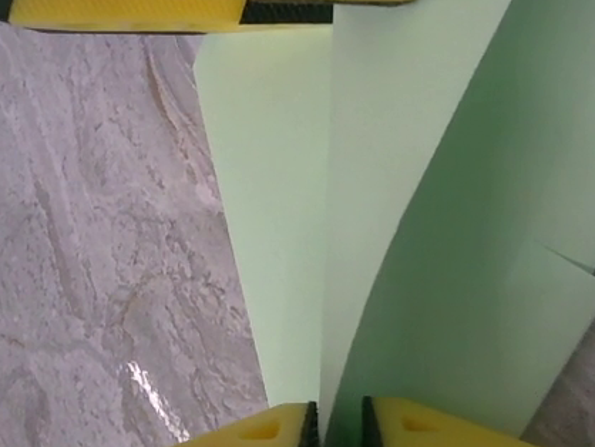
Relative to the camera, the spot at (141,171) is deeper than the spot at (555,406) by 6.2 cm.
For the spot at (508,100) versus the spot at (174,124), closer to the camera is the spot at (508,100).
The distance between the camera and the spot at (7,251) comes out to 18.2 cm.
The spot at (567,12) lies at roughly 7.6 cm from the camera.
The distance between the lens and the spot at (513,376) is 8.1 cm.
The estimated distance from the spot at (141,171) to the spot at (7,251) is 6.9 cm.
